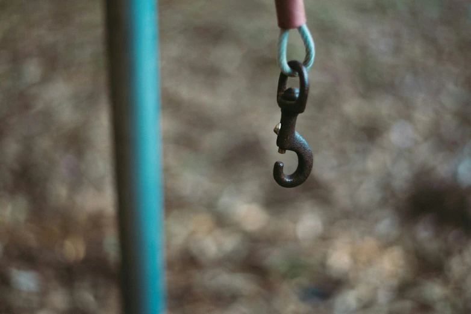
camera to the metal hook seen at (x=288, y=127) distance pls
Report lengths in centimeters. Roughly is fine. 51 centimeters.
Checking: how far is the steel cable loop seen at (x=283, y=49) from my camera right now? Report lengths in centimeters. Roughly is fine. 50 centimeters.
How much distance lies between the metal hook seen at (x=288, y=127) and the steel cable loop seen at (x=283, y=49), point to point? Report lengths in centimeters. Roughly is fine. 6 centimeters.
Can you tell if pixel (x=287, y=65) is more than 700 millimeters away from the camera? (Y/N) N.
